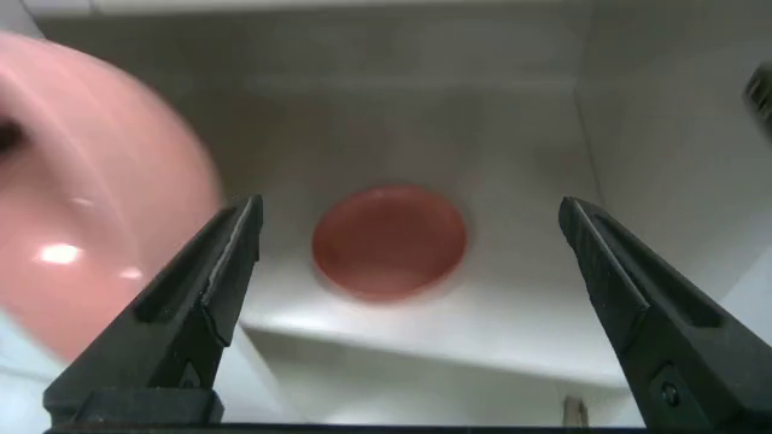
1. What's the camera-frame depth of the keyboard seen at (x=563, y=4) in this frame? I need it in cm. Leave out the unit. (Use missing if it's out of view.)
missing
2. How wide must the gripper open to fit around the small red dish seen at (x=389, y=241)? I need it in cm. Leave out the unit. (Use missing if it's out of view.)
17.0
